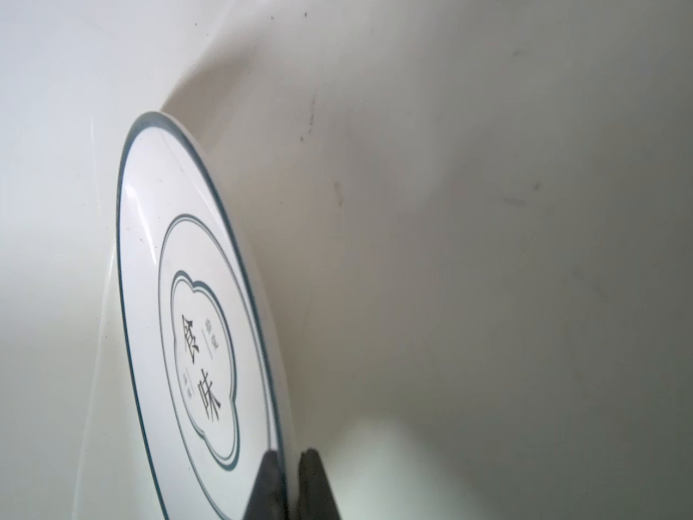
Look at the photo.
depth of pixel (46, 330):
19.9 centimetres
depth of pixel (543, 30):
7.6 centimetres
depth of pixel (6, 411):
17.8 centimetres
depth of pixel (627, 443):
7.2 centimetres
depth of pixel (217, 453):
14.4 centimetres
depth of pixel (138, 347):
19.2 centimetres
